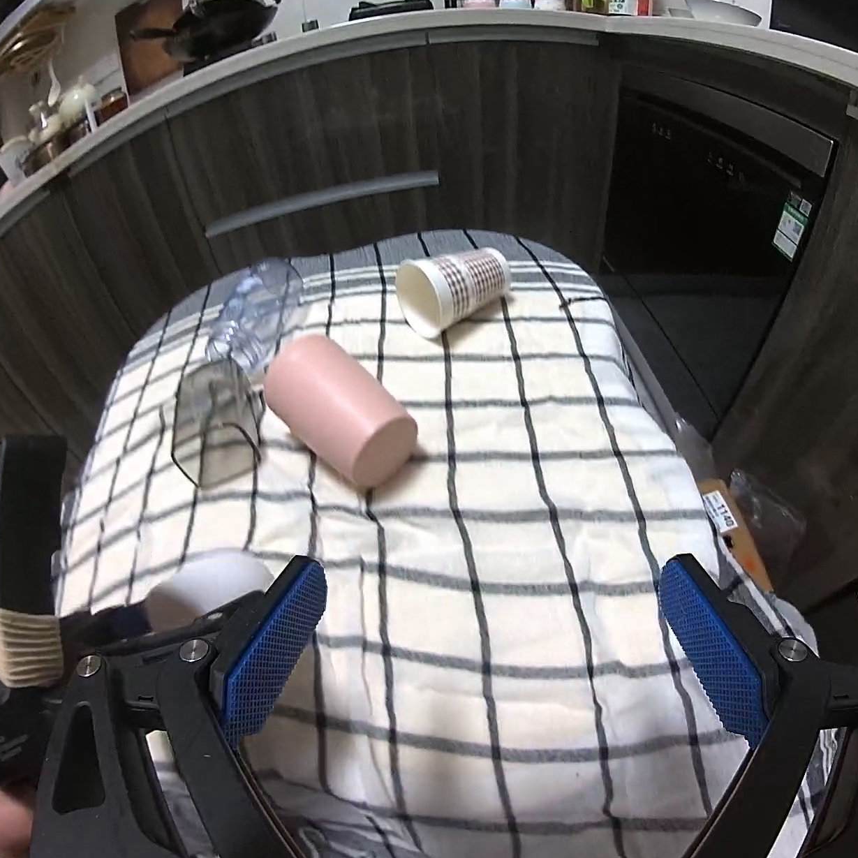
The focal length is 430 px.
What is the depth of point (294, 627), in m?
0.09
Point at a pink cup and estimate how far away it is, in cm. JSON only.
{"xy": [340, 405], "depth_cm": 26.3}
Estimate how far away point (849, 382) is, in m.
0.36
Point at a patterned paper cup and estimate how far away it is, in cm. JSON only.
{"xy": [452, 287], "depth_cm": 34.8}
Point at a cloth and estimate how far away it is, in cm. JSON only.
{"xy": [521, 518], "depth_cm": 27.6}
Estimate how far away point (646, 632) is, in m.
0.23
